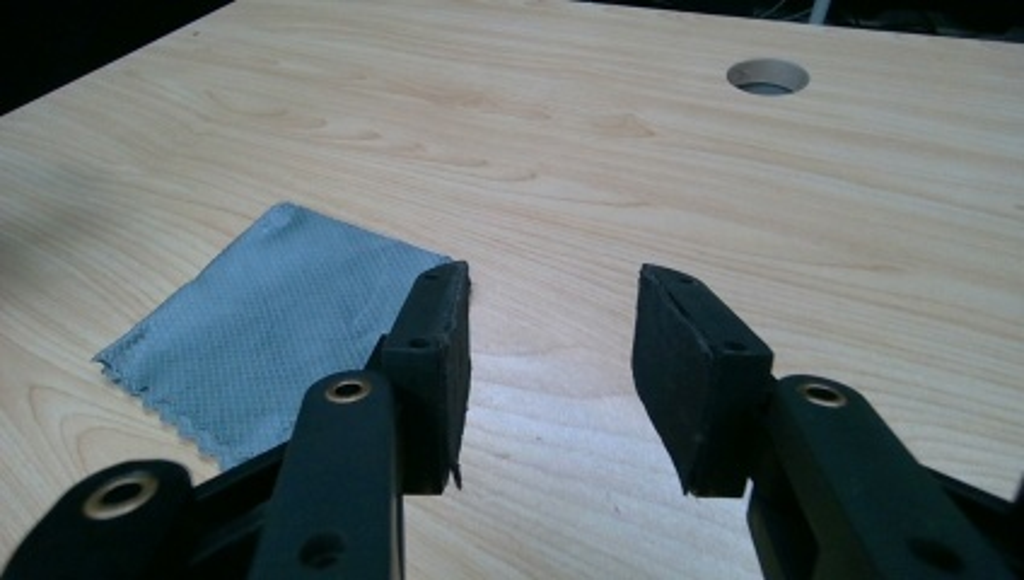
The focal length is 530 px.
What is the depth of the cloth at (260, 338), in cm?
22.7
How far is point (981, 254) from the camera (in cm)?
22.3
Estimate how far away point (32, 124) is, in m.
0.420
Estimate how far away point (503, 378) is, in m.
0.210
